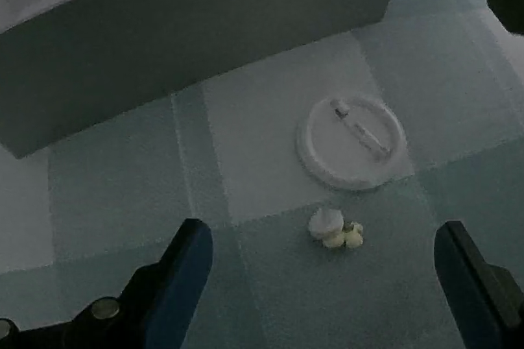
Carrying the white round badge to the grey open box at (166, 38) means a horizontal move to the left in the frame.
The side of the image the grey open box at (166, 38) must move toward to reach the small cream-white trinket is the right.
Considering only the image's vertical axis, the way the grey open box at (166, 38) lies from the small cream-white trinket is up.
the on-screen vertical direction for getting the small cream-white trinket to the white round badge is up
